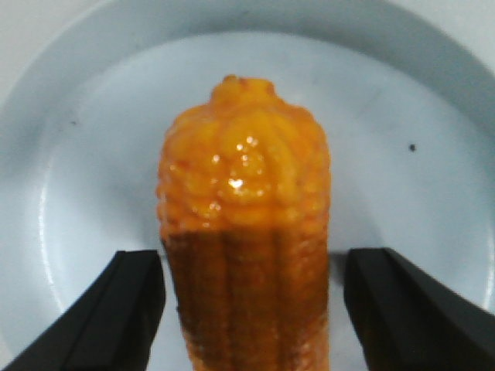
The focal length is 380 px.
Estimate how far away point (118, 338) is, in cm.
7.6
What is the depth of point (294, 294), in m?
0.10
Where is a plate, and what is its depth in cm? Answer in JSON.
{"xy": [85, 169], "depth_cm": 13.5}
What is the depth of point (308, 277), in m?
0.10
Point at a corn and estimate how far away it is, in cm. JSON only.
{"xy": [244, 231], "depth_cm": 9.1}
